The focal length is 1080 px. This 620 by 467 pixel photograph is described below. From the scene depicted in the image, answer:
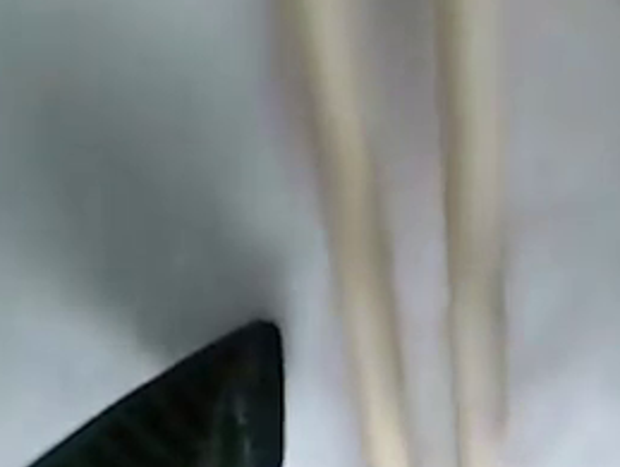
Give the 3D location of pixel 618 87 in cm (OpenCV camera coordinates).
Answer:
(3.1, -1.5, 10.8)

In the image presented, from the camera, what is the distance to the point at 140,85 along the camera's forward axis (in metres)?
0.109

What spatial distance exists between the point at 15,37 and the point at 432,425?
0.201 feet

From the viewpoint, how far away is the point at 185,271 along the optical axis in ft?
0.382

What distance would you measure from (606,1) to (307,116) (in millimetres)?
32

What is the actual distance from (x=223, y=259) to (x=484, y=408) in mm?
34

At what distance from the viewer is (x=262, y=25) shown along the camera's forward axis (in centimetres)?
10.6

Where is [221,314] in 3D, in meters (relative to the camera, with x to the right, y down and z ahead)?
(-0.010, 0.009, 0.118)

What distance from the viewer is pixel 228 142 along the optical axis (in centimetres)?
11.1

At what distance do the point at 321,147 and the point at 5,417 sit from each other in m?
0.048

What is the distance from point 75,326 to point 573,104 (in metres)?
0.058

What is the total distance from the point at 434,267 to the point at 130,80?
0.122 feet

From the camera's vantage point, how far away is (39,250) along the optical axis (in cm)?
11.5

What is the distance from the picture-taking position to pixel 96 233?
0.115 m

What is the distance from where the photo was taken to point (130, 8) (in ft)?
0.347

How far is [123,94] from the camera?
0.357 feet

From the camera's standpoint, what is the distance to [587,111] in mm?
108

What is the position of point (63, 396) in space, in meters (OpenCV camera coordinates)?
(-0.028, 0.018, 0.122)
